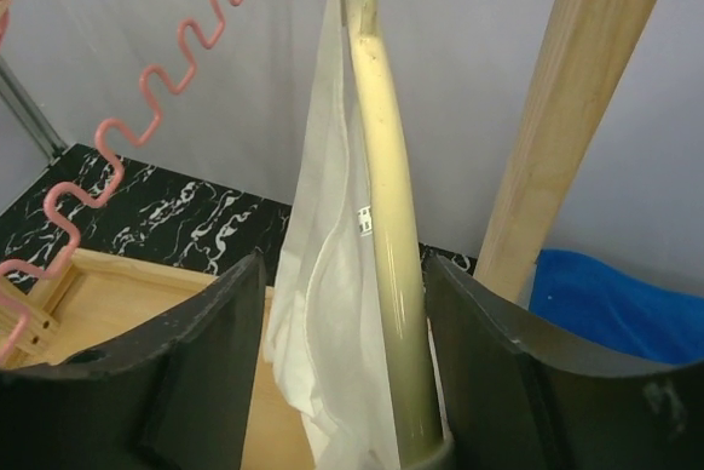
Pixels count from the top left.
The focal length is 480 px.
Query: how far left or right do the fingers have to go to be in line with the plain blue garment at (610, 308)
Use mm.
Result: Best guess: 276 mm to the right.
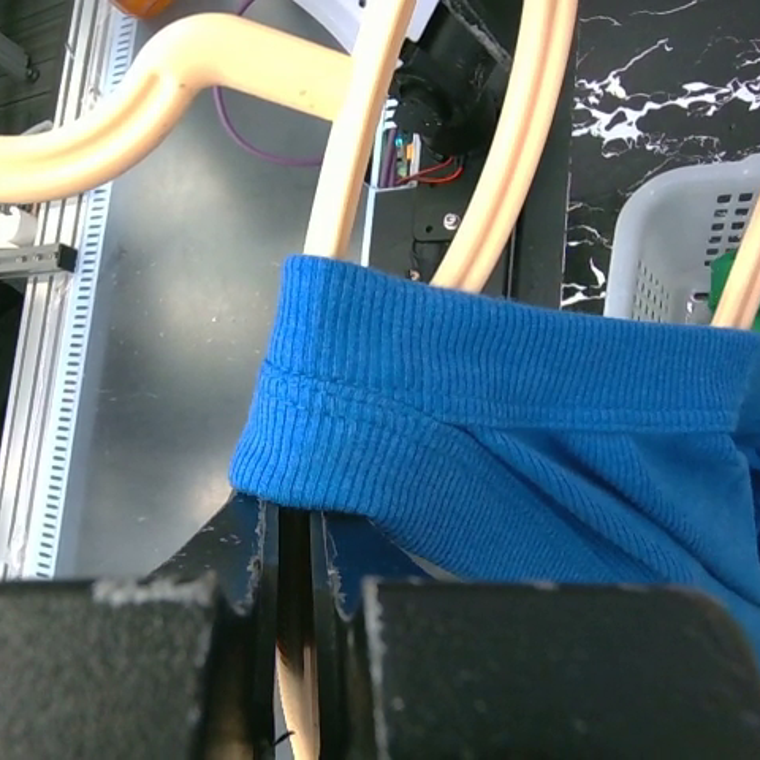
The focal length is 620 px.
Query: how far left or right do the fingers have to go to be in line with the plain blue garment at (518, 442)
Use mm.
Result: Best guess: 41 mm to the right.
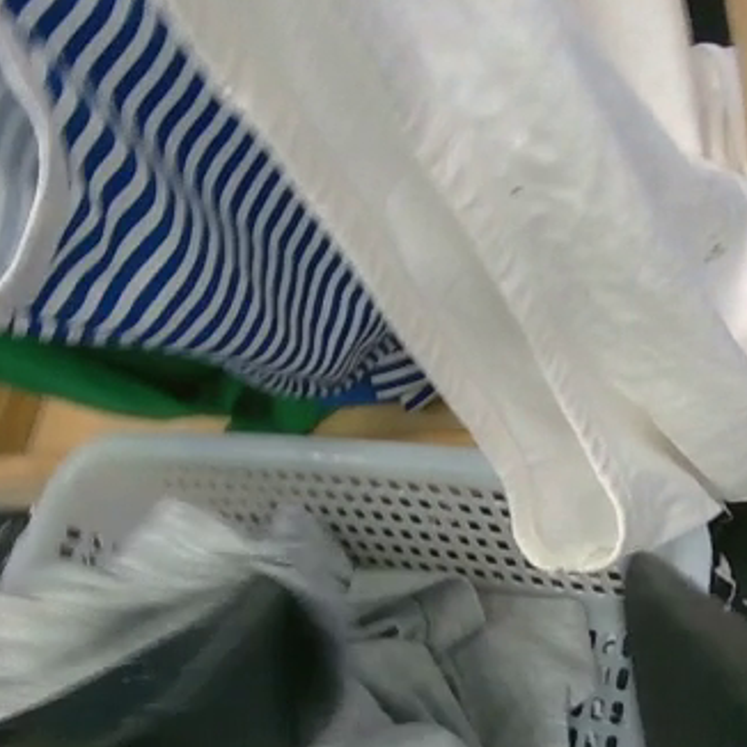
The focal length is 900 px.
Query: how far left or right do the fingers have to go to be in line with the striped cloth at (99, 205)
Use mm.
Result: Best guess: 100 mm to the left.
